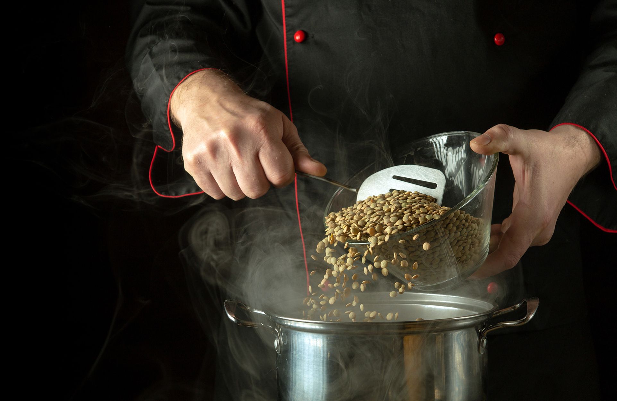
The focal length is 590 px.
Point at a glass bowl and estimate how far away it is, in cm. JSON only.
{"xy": [451, 224], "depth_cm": 50.2}
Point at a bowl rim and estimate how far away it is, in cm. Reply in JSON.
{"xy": [449, 212], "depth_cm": 48.8}
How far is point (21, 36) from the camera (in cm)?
79.0
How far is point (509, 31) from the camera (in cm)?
68.8
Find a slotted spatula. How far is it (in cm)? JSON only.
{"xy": [397, 183], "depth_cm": 59.2}
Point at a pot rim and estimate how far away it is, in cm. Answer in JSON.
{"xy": [397, 324], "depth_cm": 44.5}
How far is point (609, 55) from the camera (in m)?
0.674
